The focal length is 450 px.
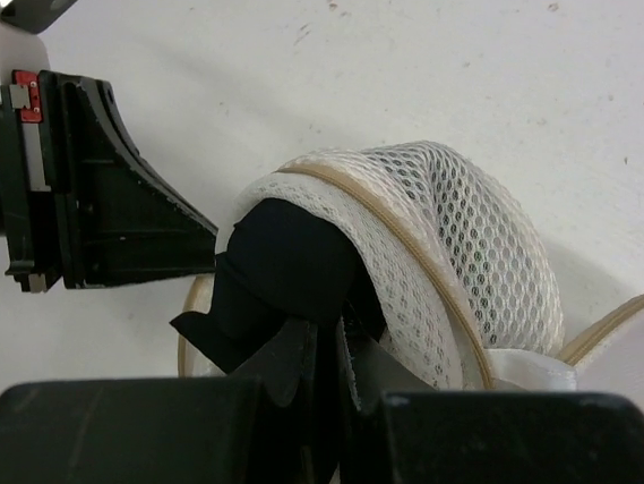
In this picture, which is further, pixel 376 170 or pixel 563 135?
pixel 563 135

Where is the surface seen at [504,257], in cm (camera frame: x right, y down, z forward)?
(6.3, 0.5, 15.2)

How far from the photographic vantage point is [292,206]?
5.22 inches

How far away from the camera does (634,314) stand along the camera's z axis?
250mm

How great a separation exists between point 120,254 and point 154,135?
19.4 centimetres

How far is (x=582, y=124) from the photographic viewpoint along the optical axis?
305 millimetres

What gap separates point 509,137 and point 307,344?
271 millimetres

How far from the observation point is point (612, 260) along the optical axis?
0.273 metres

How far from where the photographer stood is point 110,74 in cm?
42.4

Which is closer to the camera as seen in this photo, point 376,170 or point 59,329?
point 376,170

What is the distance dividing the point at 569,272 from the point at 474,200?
0.163 m

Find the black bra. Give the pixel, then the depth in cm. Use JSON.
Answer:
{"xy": [286, 263], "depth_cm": 12.7}

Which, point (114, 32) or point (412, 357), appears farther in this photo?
point (114, 32)

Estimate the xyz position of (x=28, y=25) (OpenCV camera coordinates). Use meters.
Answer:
(-0.124, -0.091, 0.188)

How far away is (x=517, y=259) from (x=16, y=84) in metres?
0.206

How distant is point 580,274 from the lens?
27.4 cm

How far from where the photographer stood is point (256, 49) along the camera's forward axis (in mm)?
393

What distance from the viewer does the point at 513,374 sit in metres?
0.142
